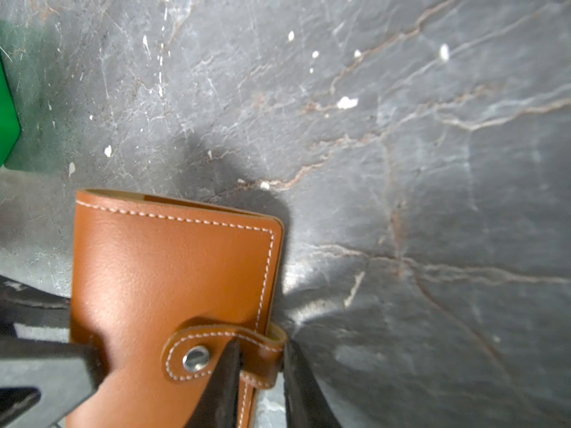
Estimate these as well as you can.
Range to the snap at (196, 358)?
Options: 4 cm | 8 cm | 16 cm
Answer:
8 cm
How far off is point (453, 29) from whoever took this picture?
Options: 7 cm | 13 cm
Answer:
7 cm
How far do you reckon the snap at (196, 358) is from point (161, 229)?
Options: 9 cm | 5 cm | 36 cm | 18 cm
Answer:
5 cm
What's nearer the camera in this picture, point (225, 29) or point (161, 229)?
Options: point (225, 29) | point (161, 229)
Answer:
point (161, 229)
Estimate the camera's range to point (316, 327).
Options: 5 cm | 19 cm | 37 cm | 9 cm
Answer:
9 cm
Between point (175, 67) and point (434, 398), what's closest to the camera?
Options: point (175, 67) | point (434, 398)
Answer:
point (434, 398)
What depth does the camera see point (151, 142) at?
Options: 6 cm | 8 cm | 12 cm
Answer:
12 cm
